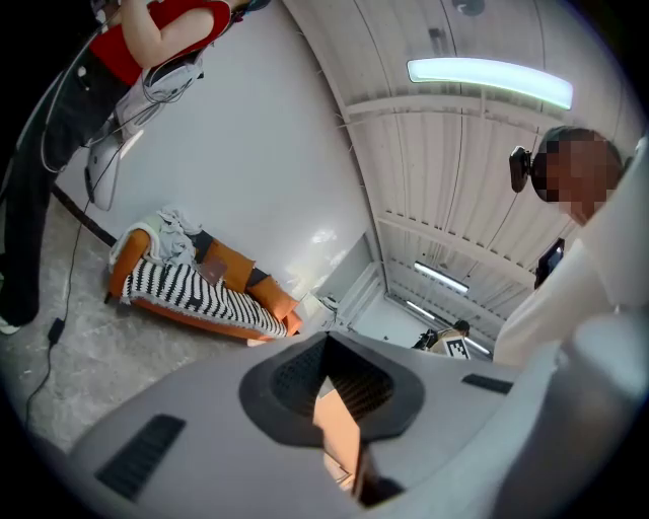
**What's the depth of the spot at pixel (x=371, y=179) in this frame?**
It's 2.10 m away.

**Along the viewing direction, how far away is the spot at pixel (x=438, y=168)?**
1.35 m, roughly.

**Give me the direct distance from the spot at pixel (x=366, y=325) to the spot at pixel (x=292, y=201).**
About 5.64 m.

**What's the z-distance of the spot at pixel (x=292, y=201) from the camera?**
Its depth is about 1.61 m.

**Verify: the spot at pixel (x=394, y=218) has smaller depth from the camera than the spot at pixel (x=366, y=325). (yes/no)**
yes

